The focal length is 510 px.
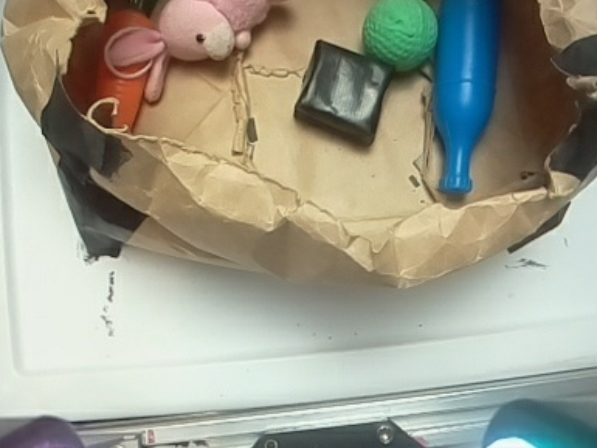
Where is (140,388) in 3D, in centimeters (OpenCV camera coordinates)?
(-8.8, 9.1, 27.4)

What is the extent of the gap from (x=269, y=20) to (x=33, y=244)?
0.191m

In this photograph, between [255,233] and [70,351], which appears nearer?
[255,233]

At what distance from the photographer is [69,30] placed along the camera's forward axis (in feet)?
0.607

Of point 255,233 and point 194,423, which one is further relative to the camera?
point 194,423

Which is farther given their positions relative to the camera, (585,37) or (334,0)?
(334,0)

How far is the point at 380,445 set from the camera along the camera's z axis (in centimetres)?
25.4

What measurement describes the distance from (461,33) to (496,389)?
196mm

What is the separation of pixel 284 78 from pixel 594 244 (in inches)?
8.02

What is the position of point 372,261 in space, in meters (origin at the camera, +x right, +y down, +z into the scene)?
(0.025, 0.012, 0.172)

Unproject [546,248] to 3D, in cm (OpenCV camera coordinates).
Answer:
(14.2, 1.4, 29.5)

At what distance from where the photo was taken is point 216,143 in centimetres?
29.4

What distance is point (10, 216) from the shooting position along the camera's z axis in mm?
288

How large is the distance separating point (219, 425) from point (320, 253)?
5.87 inches

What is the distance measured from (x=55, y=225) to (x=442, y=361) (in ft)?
0.768

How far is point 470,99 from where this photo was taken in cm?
27.7

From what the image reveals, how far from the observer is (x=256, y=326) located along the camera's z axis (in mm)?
282

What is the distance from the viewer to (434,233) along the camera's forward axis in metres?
0.179

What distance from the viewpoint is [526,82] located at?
30.1 cm

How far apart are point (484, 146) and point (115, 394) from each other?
0.251 m

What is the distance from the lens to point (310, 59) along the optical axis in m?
0.309
